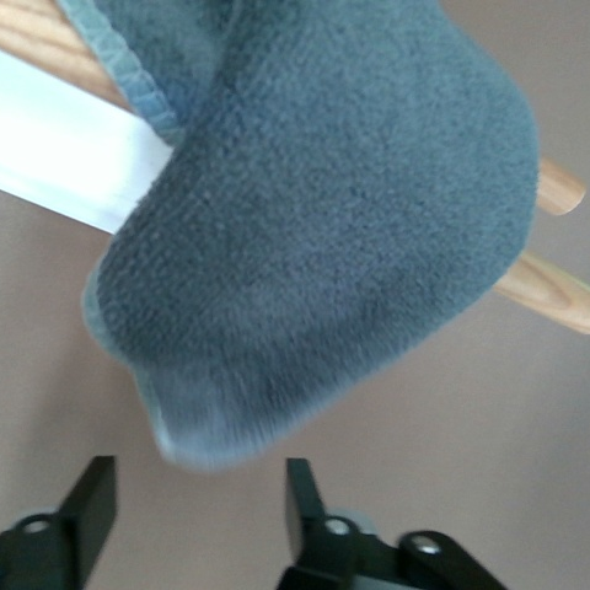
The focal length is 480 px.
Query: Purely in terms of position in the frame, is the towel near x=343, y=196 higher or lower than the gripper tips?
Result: higher
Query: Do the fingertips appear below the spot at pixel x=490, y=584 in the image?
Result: no
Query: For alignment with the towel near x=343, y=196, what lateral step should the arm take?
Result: right 3.4 cm
